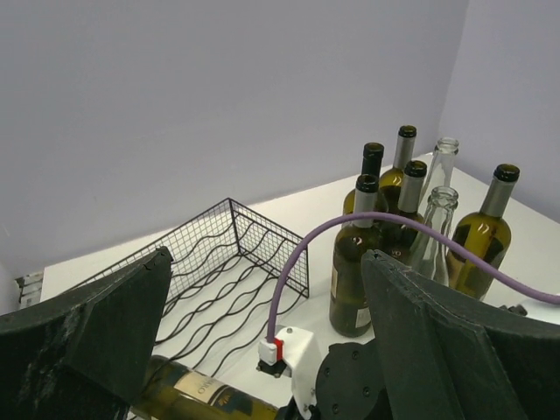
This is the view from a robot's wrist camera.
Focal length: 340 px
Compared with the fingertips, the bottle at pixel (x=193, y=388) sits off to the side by 102 mm to the left.
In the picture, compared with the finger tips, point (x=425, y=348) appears lower.
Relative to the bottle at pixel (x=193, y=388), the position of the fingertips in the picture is higher.
